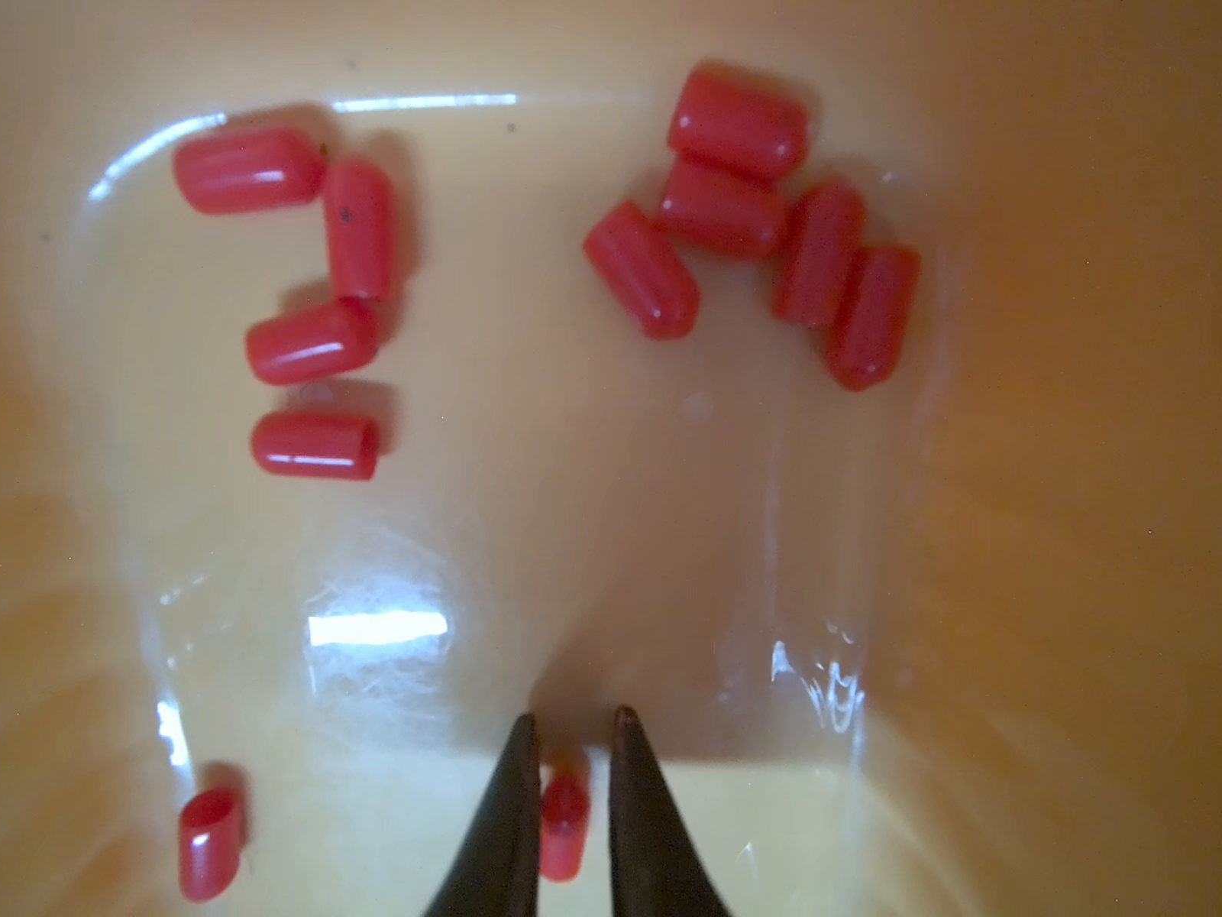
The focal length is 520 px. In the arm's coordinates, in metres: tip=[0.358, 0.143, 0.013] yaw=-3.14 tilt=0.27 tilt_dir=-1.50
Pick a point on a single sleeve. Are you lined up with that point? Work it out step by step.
Single sleeve: pixel (563, 825)
Spot straight below the gripper: (577, 734)
Offset right in the image ≈ -0.003 m
Offset up in the image ≈ -0.016 m
Image right, in the arm's axes = (cos(yaw), sin(yaw)) = (cos(-3.14), sin(-3.14)) = (-1.000, -0.002)
Image up, in the arm's axes = (-sin(yaw), cos(yaw)) = (0.002, -1.000)
Move = offset right × image right + offset up × image up = -0.003 × (-1.000, -0.002) + (-0.016) × (0.002, -1.000) = (0.003, 0.016) m
Target = tip + move = (0.358, 0.143) + (0.003, 0.016) = (0.361, 0.159) m
Length of the move = √(0.003² + 0.016²) = 0.016 m
Lined up (within 0.02 m)? 0.016 < 0.02, so yes
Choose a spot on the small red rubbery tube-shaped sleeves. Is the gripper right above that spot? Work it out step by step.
Small red rubbery tube-shaped sleeves: pixel (727, 205)
Spot straight below the gripper: (577, 734)
Offset right in the image ≈ 0.020 m
Offset up in the image ≈ 0.085 m
Image right, in the arm's axes = (cos(yaw), sin(yaw)) = (cos(-3.14), sin(-3.14)) = (-1.000, -0.002)
Image up, in the arm's axes = (-sin(yaw), cos(yaw)) = (0.002, -1.000)
Move = offset right × image right + offset up × image up = 0.020 × (-1.000, -0.002) + 0.085 × (0.002, -1.000) = (-0.020, -0.085) m
Target = tip + move = (0.358, 0.143) + (-0.020, -0.085) = (0.338, 0.058) m
Length of the move = √((-0.020)² + (-0.085)²) = 0.087 m
Lined up (within 0.02 m)? 0.087 ≥ 0.02, so no
